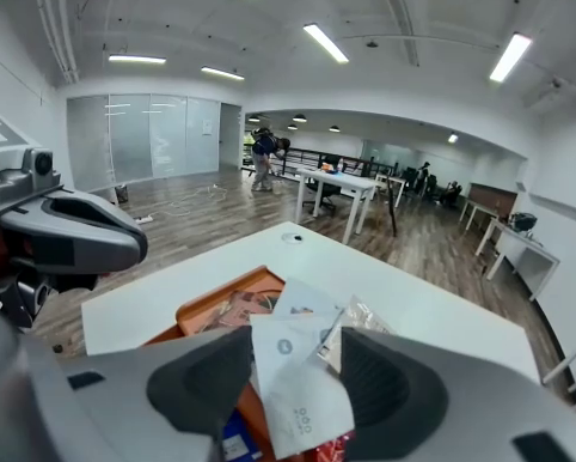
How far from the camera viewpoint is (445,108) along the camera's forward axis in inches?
93.72

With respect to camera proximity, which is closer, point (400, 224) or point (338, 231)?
point (338, 231)

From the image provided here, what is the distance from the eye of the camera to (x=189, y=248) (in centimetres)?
172.0

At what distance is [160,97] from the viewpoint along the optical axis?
3447 mm

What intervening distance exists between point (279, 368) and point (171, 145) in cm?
559.7

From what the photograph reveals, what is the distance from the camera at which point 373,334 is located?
8.6 centimetres

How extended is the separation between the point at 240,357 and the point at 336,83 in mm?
4900

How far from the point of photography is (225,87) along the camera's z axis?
4480 millimetres

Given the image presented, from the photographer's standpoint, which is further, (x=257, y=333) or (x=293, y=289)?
(x=293, y=289)

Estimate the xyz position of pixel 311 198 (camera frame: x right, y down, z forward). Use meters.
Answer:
(0.438, -0.623, 3.362)

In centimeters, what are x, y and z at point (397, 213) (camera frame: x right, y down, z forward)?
(237.9, -39.6, 355.1)

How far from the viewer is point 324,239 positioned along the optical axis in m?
0.531

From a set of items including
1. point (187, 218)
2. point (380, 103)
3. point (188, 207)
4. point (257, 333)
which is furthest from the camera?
point (380, 103)

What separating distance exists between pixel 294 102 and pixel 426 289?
5.186m

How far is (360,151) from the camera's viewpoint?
4774mm

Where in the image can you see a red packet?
[332,456]

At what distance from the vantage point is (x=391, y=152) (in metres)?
4.559

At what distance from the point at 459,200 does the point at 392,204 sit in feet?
12.818
